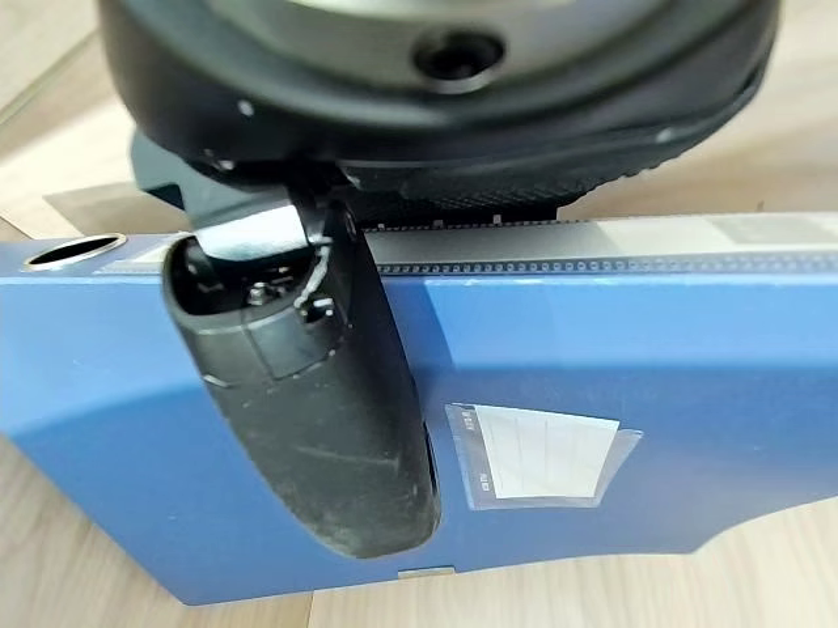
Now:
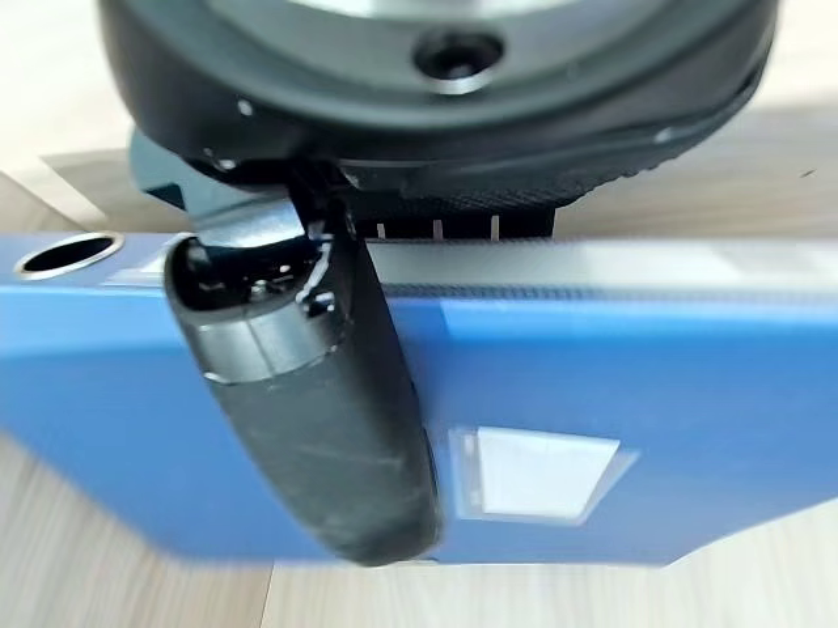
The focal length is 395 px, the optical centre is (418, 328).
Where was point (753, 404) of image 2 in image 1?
[714, 432]
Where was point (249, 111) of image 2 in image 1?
on the gripper
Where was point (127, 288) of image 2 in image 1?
moved
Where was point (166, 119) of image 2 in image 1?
on the gripper
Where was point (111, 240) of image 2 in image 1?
on the gripper
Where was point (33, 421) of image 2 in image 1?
[114, 495]
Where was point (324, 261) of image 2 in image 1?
on the gripper
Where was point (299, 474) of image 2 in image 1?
on the gripper
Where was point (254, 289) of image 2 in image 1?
on the gripper
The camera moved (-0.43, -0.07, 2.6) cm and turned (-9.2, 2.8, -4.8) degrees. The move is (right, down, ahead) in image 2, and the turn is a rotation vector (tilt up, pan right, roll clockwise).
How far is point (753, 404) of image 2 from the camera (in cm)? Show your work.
Match in image 1: (714, 432)
Lens distortion: small
Without the rotation = (714, 432) rotated by (9.2, -2.8, 4.8) degrees = (670, 386)
Parallax in x = 670 - 753 = -83 px
Pixels from centre = 670 - 418 = 252 px
Depth = (focal length · move right - pixels from centre · move ahead) / parallax = (395 · (-0.43) - 252 · 2.6) / (-83) = (-169.85 - 655.2) / (-83) = -825.05 / (-83) = 9.9 cm
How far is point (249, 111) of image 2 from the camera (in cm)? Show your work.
Match in image 1: it moves with the camera, so can't triangulate
Depth ≈ 4.7 cm
